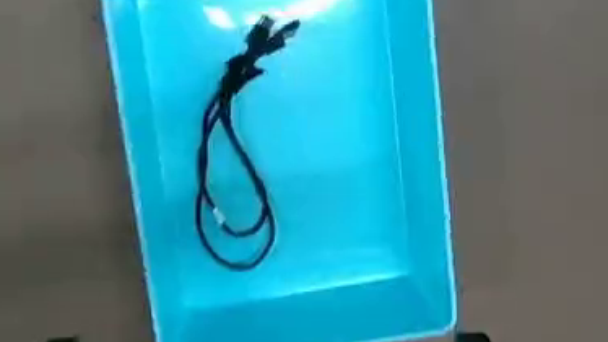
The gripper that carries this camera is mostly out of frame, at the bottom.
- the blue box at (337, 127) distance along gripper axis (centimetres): 43
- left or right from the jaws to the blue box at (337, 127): right
